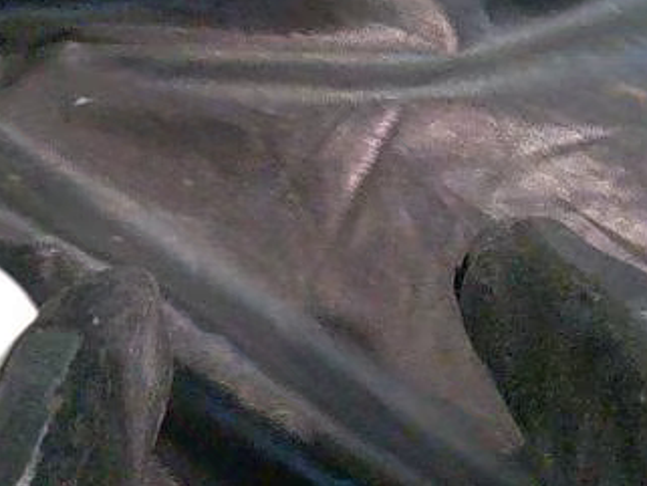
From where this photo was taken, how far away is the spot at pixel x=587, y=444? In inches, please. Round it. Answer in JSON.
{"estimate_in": 3}
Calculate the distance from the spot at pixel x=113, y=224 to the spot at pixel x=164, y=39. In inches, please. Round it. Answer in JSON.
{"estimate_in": 2}
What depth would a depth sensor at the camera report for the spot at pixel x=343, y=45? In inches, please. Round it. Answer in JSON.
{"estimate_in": 7}
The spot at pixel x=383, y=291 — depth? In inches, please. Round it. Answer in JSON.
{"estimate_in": 6}
